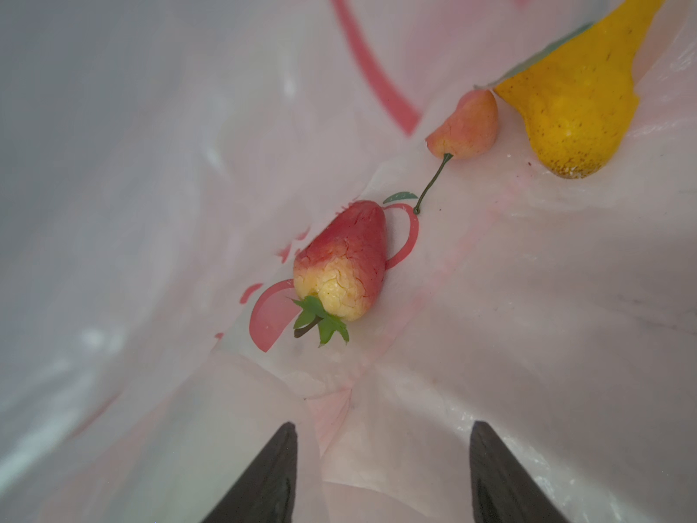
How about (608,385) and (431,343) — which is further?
(431,343)

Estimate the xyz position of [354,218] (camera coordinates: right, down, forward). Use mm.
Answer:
(4, -26, 186)

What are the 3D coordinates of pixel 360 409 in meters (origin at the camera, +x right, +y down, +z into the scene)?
(0.007, 0.082, 0.173)

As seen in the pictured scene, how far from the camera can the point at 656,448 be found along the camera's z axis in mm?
103

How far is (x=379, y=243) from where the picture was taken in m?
0.181

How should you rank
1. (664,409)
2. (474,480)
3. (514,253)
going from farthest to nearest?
(514,253), (664,409), (474,480)

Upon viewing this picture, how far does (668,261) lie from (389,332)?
0.420ft

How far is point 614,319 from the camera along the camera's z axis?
0.118 m

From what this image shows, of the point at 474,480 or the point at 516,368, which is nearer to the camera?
the point at 474,480

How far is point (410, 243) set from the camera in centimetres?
18.6

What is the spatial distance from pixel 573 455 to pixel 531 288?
0.217ft

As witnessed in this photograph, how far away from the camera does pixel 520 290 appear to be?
0.142 meters

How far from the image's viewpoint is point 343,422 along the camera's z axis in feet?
0.579

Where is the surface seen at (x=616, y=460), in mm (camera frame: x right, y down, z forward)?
(102, 71, 108)

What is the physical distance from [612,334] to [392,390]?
10.5cm

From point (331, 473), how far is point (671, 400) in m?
0.160

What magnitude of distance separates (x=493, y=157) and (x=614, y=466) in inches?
5.64

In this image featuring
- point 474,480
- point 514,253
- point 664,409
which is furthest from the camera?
point 514,253

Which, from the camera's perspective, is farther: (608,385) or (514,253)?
(514,253)

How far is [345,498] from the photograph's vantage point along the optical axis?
16.3 cm

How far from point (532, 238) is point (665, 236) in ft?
0.155

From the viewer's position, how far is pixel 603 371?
0.117m

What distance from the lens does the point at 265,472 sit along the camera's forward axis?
71mm
